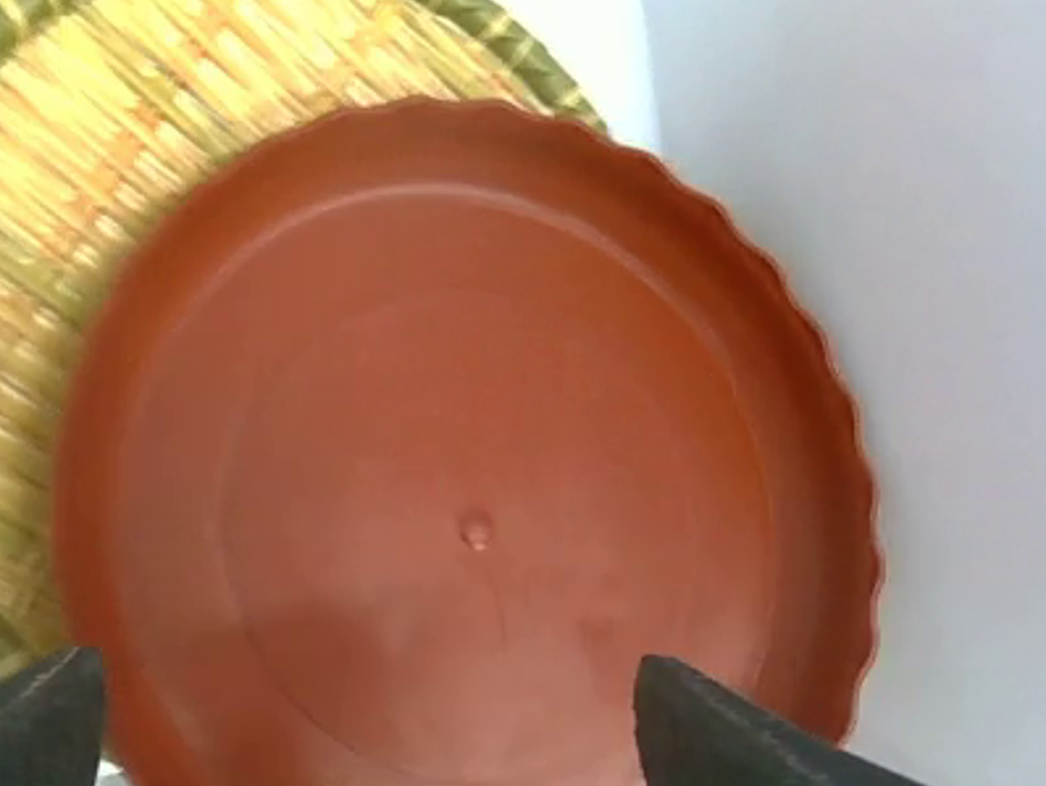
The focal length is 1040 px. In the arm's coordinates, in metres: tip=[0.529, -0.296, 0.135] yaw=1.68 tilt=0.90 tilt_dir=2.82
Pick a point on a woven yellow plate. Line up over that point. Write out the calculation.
Woven yellow plate: at (172, 40)
Going straight down, the gripper lands at: (258, 632)
Offset right in the picture: about -0.007 m
Offset up in the picture: about 0.112 m
Picture right, in the arm's axes = (cos(yaw), sin(yaw)) = (cos(1.68), sin(1.68)) = (-0.109, 0.994)
Picture up, in the arm's axes = (-sin(yaw), cos(yaw)) = (-0.994, -0.109)
Move = offset right * picture right + offset up * picture up = -0.007 * (-0.109, 0.994) + 0.112 * (-0.994, -0.109) = (-0.111, -0.019) m
New position = tip + move = (0.529, -0.296) + (-0.111, -0.019) = (0.418, -0.315) m
Length of the move = sqrt((-0.111)^2 + (-0.019)^2) = 0.113 m
Already lined up (within 0.02 m)? 0.113 >= 0.02, so no
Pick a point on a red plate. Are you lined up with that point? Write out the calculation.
Red plate: at (453, 421)
Going straight down, the gripper lands at: (258, 632)
Offset right in the picture: about 0.041 m
Offset up in the picture: about 0.039 m
Picture right, in the arm's axes = (cos(yaw), sin(yaw)) = (cos(1.68), sin(1.68)) = (-0.109, 0.994)
Picture up, in the arm's axes = (-sin(yaw), cos(yaw)) = (-0.994, -0.109)
Move = offset right * picture right + offset up * picture up = 0.041 * (-0.109, 0.994) + 0.039 * (-0.994, -0.109) = (-0.043, 0.037) m
New position = tip + move = (0.529, -0.296) + (-0.043, 0.037) = (0.486, -0.259) m
Length of the move = sqrt((-0.043)^2 + 0.037^2) = 0.057 m
Lined up (within 0.02 m)? 0.057 >= 0.02, so no
